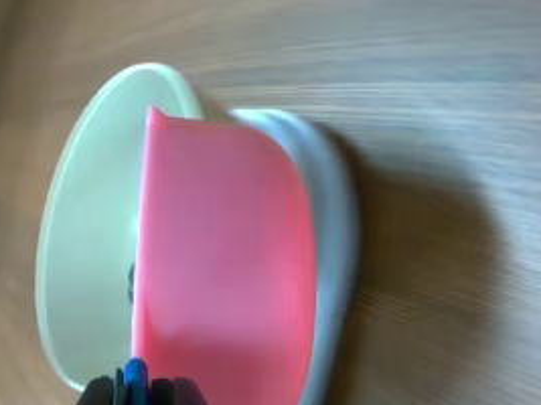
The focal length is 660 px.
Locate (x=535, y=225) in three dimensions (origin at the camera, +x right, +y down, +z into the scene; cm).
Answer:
(9.8, 0.8, 27.3)

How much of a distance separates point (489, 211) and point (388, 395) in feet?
0.302

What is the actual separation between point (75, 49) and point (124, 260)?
1.279 ft

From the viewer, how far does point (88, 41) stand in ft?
2.252

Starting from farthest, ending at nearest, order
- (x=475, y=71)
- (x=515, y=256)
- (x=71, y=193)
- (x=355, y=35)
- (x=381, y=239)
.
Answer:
1. (x=71, y=193)
2. (x=355, y=35)
3. (x=381, y=239)
4. (x=475, y=71)
5. (x=515, y=256)

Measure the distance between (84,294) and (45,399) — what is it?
9.96 inches

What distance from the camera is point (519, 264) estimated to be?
27.5 cm

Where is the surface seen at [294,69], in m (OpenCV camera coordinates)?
(0.013, -0.080, 0.403)

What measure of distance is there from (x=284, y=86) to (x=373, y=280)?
5.52 inches

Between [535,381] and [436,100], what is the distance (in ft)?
0.417

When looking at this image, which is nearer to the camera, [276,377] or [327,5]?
[276,377]

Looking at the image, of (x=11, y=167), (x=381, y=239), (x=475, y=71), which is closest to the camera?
(x=475, y=71)

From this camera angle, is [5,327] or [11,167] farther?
[11,167]

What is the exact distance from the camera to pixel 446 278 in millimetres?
298

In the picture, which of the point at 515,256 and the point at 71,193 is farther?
the point at 71,193

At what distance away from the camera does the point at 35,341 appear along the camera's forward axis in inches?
24.75

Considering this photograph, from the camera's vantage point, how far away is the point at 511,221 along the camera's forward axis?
0.281 m

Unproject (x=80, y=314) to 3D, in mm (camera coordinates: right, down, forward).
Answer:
(-112, 66, 376)

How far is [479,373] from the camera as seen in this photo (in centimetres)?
28.0

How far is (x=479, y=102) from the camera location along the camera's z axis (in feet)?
0.993

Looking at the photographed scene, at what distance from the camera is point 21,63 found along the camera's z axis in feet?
2.857

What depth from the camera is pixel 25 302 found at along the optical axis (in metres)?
0.674
